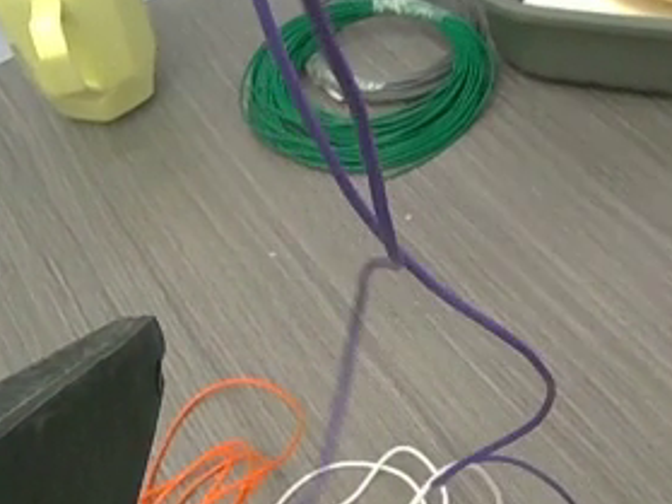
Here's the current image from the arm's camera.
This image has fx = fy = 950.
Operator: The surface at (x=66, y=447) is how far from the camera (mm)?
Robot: Looks like 118 mm.
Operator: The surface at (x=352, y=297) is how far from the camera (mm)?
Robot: Looks like 466 mm.
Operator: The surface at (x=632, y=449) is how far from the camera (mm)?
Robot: Looks like 384 mm.
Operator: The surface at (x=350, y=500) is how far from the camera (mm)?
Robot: Looks like 395 mm.
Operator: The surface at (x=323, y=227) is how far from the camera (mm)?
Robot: Looks like 500 mm.
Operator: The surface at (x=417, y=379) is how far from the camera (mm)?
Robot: Looks like 427 mm.
